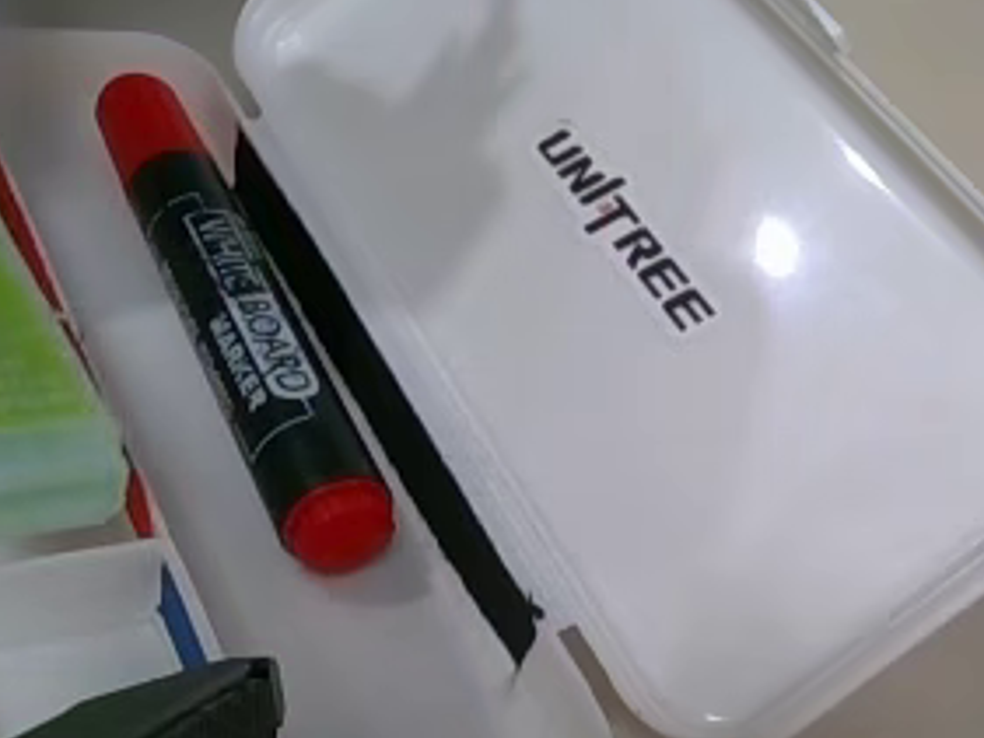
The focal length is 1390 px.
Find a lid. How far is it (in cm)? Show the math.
Pixel: (747, 379)
Edge pixels: (443, 445), (866, 89)
Span in pixels = √((866 − 443)² + (445 − 89)²) = 553 px
True span ≈ 9.0 cm
Distance = focal length × true span / span in pixels = 1390 × 9.0 / 553 = 22.6 cm
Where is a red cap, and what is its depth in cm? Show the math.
Pixel: (334, 529)
Edge pixels: (281, 526), (393, 526)
Span in pixels = 393 − 281 = 112 px
True span ≈ 1.8 cm
Distance = focal length × true span / span in pixels = 1390 × 1.8 / 112 = 22.3 cm
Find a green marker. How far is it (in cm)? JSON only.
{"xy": [1, 431], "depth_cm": 17.5}
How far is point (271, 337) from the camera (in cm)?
24.0
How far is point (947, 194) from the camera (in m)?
0.209
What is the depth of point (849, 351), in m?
0.208
